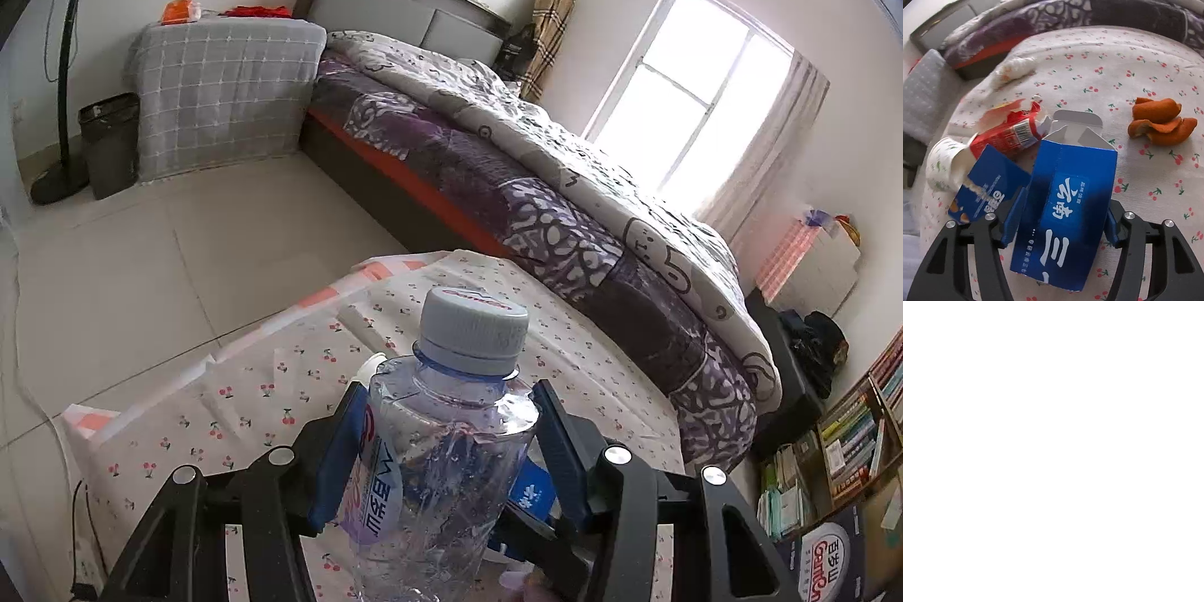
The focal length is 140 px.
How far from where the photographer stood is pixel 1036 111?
0.450ft

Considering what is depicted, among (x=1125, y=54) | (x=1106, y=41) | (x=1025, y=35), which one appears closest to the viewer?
(x=1125, y=54)

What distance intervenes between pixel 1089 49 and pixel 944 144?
263 millimetres

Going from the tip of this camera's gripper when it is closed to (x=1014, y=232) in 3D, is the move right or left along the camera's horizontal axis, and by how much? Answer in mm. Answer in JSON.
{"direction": "left", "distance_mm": 31}

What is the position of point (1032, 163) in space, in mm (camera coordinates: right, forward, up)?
(-23, 153, -14)

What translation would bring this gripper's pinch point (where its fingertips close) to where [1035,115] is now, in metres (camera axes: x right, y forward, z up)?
(-0.024, 0.005, 0.073)

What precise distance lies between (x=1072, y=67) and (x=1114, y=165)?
6.84 inches

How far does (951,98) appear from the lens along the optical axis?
3.006 ft

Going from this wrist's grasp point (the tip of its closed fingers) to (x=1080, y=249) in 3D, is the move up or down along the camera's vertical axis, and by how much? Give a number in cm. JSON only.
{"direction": "down", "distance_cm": 2.3}

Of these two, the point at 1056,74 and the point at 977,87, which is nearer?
the point at 1056,74

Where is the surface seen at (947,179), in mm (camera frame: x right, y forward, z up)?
(-119, 125, -31)

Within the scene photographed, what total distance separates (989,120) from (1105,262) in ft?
0.634

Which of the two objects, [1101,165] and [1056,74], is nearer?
[1101,165]

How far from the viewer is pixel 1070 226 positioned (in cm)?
7.9

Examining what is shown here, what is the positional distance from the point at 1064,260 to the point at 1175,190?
0.113 metres

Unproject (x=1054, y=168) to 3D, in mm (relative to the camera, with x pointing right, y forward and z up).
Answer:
(1, 94, -12)

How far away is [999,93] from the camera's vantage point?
216mm

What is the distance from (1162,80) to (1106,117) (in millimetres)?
111

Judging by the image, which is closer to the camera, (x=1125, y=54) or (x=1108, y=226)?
(x=1108, y=226)

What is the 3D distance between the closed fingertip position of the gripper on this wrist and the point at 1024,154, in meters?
0.062

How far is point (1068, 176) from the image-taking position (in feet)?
0.295

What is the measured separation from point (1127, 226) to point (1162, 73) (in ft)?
0.672

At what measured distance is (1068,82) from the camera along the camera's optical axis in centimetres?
18.2

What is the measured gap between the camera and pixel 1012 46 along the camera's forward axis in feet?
1.575

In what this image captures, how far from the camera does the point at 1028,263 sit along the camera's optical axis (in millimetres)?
75

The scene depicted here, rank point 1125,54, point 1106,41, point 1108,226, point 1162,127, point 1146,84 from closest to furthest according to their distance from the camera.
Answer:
point 1108,226
point 1162,127
point 1146,84
point 1125,54
point 1106,41

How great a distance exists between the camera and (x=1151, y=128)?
0.104m
